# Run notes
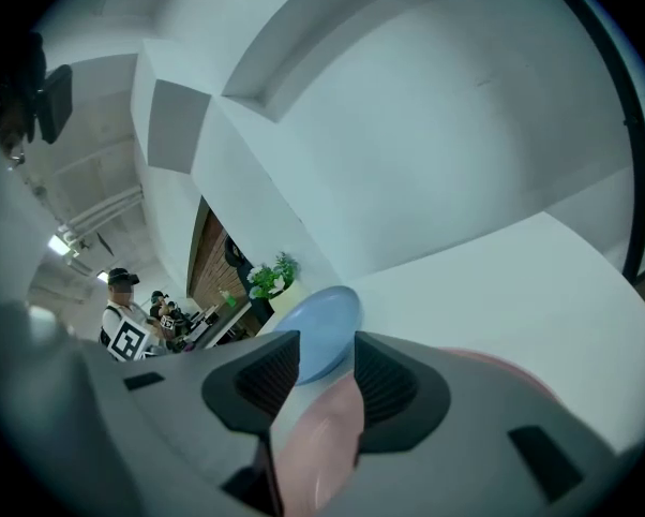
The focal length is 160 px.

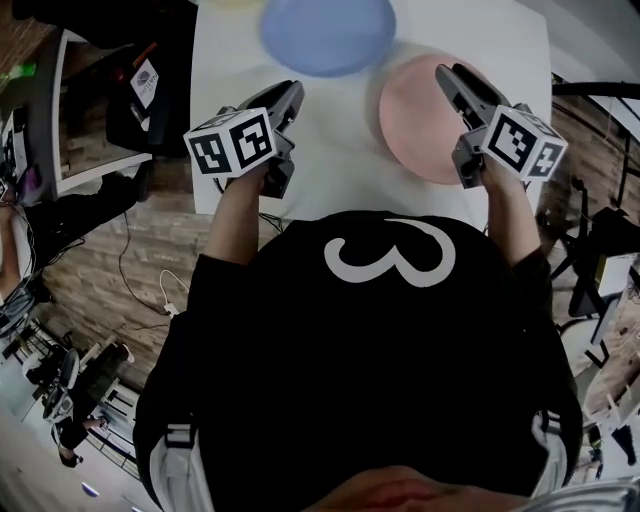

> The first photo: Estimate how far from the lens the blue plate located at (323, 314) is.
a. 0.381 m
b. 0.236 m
a.
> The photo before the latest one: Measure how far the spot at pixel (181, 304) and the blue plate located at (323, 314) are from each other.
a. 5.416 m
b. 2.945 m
a.
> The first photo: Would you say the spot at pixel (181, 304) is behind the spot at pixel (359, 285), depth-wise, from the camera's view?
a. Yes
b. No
a.
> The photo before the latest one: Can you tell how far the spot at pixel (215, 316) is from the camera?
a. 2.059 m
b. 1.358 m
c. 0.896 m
b.
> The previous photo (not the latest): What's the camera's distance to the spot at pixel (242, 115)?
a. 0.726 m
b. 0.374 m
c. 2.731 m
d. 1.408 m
b.
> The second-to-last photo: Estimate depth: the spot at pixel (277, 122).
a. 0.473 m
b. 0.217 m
a.
